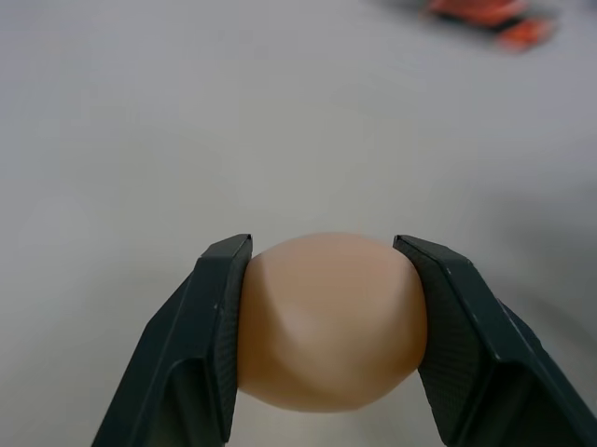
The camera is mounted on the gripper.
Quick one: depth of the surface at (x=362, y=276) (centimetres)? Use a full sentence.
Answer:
Along the camera's viewing axis, the surface at (x=362, y=276) is 7.8 centimetres out.
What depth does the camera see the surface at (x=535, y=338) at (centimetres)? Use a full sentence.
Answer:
Looking through the camera, the surface at (x=535, y=338) is about 6.2 centimetres away.
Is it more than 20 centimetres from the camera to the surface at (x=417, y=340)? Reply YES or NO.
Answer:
NO
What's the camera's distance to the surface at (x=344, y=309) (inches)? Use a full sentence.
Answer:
The estimated depth of the surface at (x=344, y=309) from the camera is 2.9 inches.
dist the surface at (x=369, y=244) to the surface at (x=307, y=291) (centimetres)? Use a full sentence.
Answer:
Measured in 3D, the distance from the surface at (x=369, y=244) to the surface at (x=307, y=291) is 2.1 centimetres.
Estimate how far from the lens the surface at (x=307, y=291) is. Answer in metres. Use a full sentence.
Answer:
Along the camera's viewing axis, the surface at (x=307, y=291) is 0.075 metres out.
